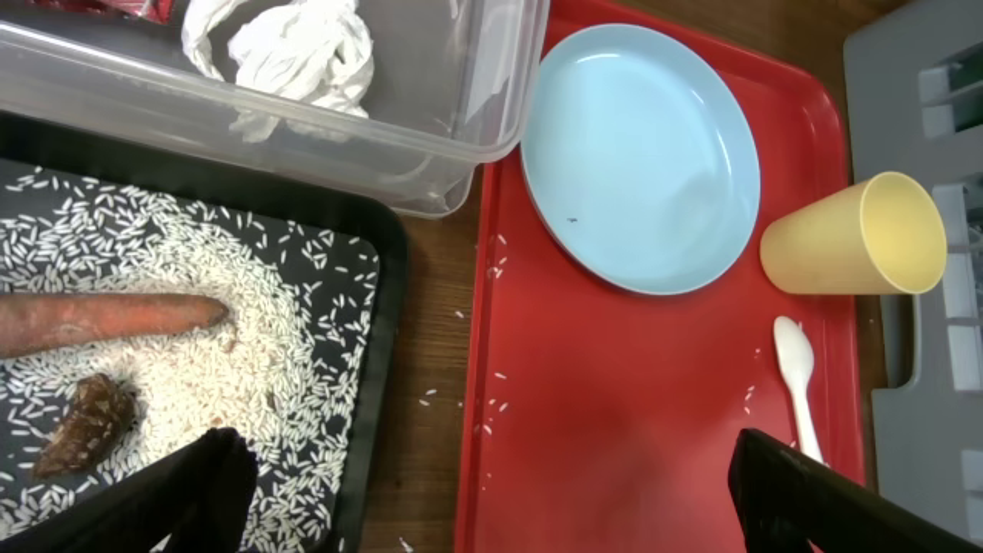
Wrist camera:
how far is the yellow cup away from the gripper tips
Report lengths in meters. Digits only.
0.290
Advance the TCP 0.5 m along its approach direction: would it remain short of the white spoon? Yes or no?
no
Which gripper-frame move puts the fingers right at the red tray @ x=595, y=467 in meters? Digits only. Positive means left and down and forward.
(-0.063, 0.163, 0.149)
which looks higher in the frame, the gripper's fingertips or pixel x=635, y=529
the gripper's fingertips
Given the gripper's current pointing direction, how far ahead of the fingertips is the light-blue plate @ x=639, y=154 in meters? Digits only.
0.276
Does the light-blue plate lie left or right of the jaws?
right
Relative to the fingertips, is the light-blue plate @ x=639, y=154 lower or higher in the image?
higher
